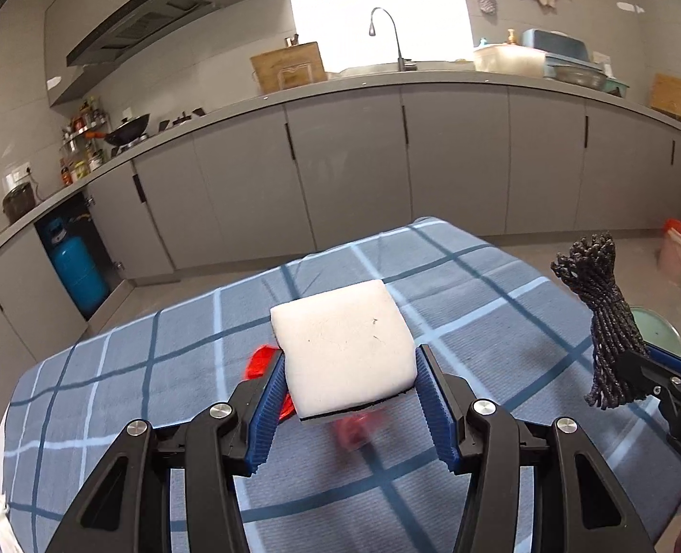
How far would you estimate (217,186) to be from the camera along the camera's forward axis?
1143 mm

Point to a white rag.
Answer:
[0, 525]

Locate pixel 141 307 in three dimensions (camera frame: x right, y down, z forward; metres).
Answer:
(-1.097, 0.168, 1.356)

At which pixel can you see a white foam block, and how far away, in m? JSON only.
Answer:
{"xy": [344, 343], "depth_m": 0.116}

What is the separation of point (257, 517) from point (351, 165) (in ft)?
3.572

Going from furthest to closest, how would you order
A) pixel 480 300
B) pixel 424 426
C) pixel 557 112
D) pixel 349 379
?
pixel 557 112, pixel 480 300, pixel 424 426, pixel 349 379

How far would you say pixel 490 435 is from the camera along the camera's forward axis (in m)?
0.060

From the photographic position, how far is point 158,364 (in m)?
0.298

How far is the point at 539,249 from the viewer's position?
1.141m

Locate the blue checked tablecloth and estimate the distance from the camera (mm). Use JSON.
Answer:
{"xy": [472, 300], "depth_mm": 302}

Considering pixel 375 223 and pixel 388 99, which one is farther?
pixel 375 223

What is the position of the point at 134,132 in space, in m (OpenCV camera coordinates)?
(-1.147, -0.800, 1.201)

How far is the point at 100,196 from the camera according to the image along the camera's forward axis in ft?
3.846

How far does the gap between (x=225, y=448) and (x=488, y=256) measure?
1.248 feet

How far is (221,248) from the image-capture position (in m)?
1.323

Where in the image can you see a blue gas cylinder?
[72, 272]

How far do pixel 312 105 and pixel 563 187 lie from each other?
1101mm

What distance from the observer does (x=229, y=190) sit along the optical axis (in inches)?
45.35

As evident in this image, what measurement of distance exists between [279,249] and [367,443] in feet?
3.842

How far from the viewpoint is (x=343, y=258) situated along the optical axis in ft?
1.340

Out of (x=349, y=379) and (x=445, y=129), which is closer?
(x=349, y=379)
